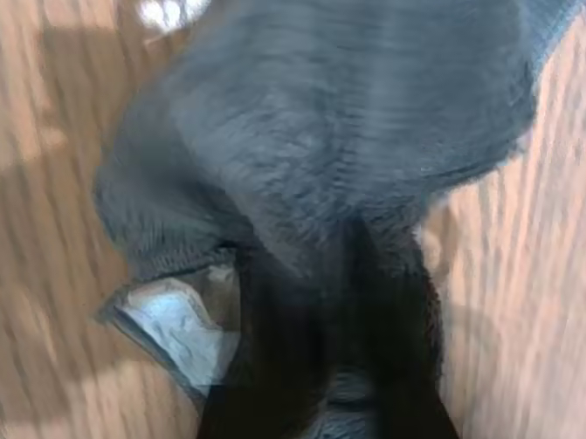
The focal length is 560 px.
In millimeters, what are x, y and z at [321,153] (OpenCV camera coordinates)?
(5, -14, 118)

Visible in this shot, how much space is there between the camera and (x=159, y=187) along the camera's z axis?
0.12 metres

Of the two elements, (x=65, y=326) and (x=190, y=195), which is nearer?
(x=190, y=195)

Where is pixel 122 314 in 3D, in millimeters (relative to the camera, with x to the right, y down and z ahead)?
(-46, 25, 148)

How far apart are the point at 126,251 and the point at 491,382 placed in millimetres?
153

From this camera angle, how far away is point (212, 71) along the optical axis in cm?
11.7

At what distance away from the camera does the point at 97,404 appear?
0.19 metres

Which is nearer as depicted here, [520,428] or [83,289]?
[83,289]

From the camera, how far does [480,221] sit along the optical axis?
0.18 metres

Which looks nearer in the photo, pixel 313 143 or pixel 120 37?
pixel 313 143

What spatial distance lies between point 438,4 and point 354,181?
0.04 m

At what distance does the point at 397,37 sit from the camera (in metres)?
0.12

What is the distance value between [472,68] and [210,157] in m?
0.06

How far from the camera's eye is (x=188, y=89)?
0.12 m

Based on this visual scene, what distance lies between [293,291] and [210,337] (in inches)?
1.67

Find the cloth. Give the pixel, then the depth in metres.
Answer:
(341, 90), 0.119 metres

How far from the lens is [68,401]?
183 millimetres

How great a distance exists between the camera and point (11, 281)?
16.1 cm
